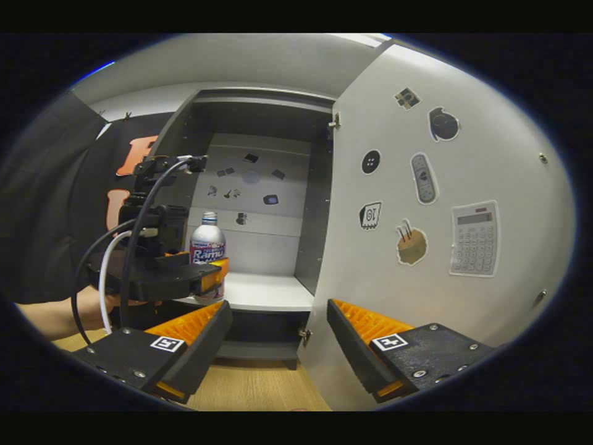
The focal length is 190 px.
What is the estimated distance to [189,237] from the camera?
54.7 centimetres

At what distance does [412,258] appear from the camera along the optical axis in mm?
163

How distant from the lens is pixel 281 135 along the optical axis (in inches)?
24.00

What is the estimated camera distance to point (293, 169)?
647 mm

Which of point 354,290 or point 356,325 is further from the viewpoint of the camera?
point 354,290

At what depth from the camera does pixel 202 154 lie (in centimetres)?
52.8

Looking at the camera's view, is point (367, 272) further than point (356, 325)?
Yes

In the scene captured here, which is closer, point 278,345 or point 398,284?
point 398,284

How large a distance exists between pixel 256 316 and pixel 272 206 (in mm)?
452

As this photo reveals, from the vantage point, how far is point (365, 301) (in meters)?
0.220

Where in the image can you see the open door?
(462, 185)

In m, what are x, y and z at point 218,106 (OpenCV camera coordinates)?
(-0.205, -0.388, 0.390)

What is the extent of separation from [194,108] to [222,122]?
177 millimetres

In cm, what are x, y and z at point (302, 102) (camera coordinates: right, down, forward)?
(2.9, -38.2, 41.0)

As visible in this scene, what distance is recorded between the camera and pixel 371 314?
4.28 inches

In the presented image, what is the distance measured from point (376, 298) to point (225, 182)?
0.581m

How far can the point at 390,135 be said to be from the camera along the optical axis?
208 millimetres

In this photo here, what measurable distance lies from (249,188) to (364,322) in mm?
584
